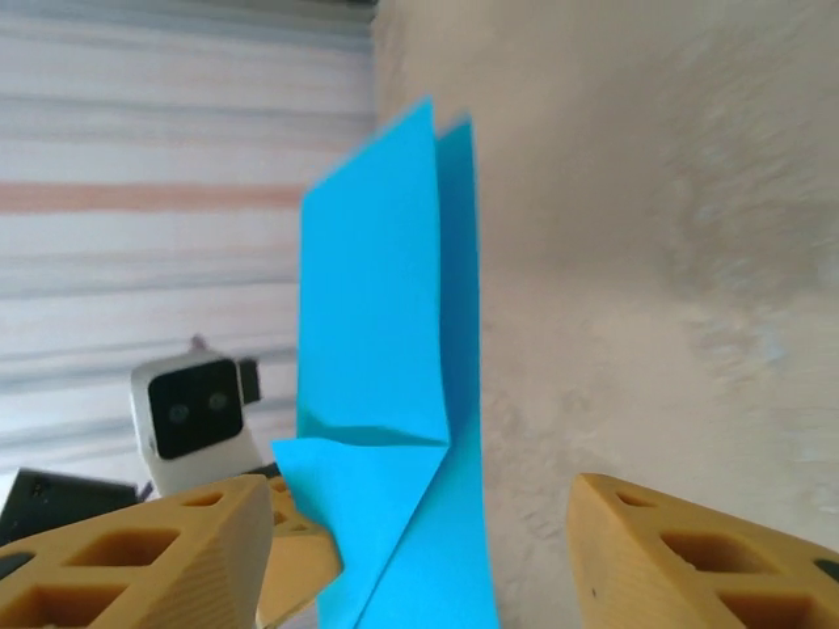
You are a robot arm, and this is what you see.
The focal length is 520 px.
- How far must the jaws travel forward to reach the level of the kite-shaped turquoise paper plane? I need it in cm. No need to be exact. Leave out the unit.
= 5
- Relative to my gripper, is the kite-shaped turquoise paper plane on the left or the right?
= left
